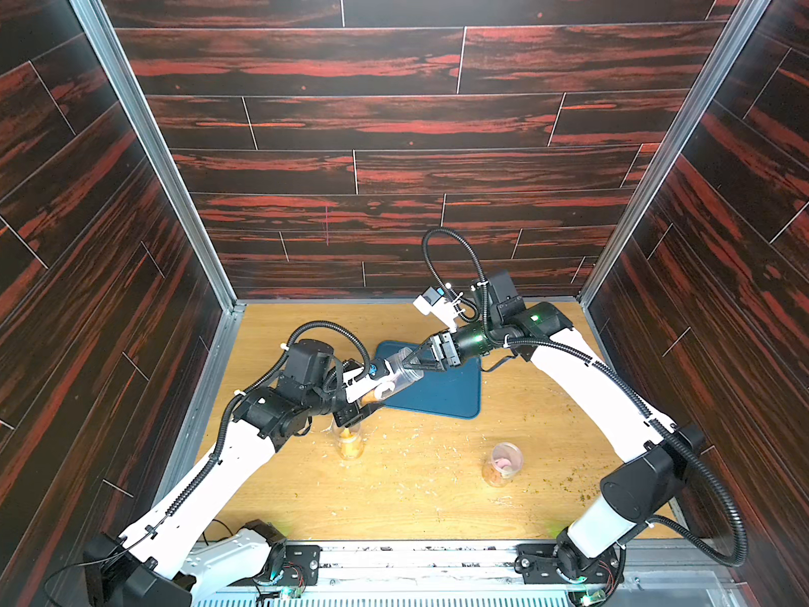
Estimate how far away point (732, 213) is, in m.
0.71
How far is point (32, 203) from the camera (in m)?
0.56
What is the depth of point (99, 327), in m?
0.71
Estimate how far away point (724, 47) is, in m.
0.71
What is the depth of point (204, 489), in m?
0.44
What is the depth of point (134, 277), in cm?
80.0
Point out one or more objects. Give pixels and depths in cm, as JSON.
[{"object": "clear jar with pink cookie", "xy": [505, 464], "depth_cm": 83.7}]
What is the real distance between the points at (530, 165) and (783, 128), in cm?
42.9
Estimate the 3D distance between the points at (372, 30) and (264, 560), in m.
0.97
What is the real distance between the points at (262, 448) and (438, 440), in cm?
53.4
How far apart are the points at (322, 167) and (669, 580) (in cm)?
115.4
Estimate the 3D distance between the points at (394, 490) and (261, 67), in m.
0.94
